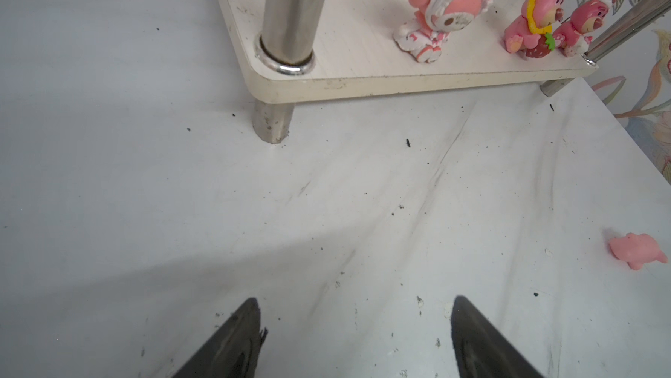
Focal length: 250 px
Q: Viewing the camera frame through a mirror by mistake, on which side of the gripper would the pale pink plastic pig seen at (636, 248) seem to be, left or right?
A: left
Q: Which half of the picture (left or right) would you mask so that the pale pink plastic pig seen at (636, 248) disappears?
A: right
